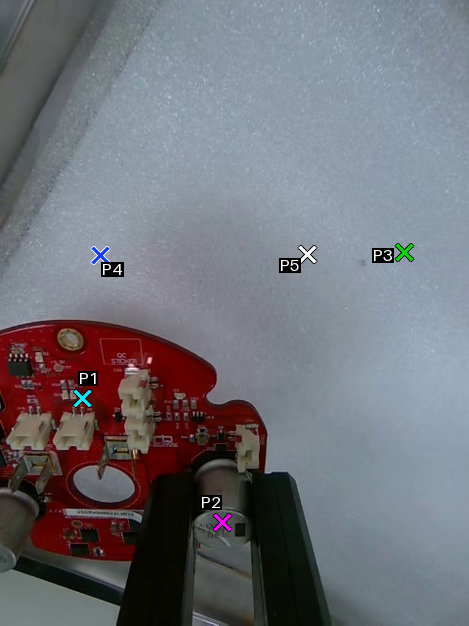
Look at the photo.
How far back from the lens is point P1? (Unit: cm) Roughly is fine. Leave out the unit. 10
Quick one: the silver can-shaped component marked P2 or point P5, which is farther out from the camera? point P5
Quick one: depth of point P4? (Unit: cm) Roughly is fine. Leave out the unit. 13
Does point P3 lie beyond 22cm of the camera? No
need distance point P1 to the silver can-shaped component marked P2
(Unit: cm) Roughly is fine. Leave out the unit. 5
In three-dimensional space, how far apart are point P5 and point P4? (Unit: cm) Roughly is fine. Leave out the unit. 7
